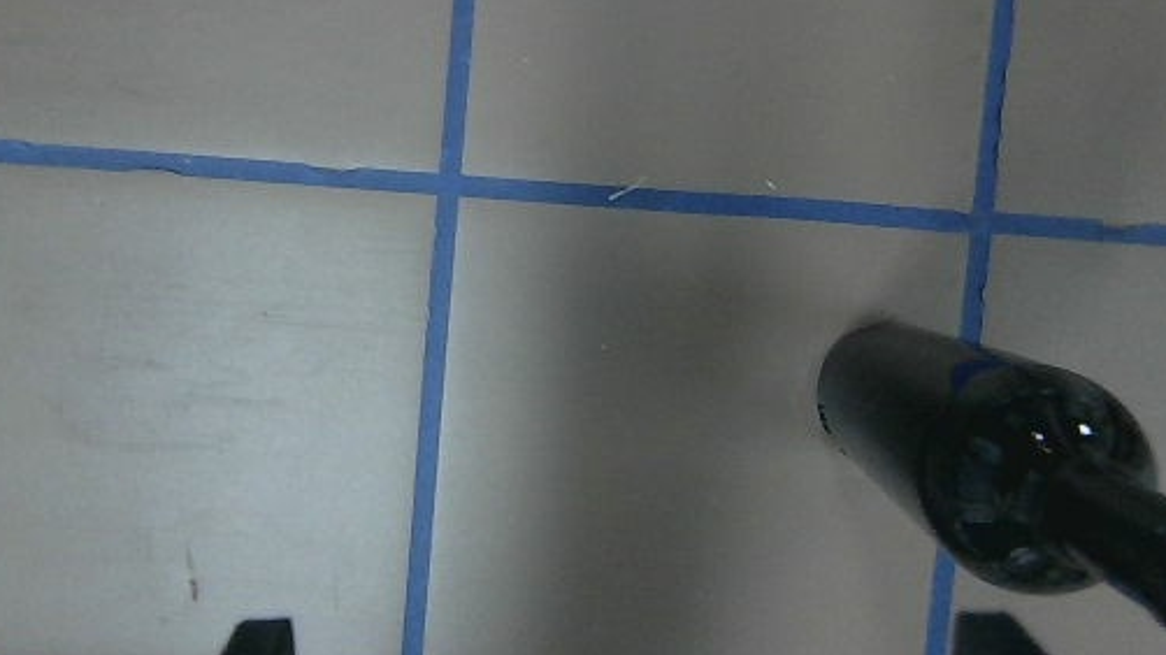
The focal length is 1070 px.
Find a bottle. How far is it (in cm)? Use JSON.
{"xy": [1004, 449], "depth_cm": 32.4}
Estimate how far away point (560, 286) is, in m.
0.49
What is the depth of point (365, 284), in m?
0.49
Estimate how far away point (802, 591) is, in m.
0.50
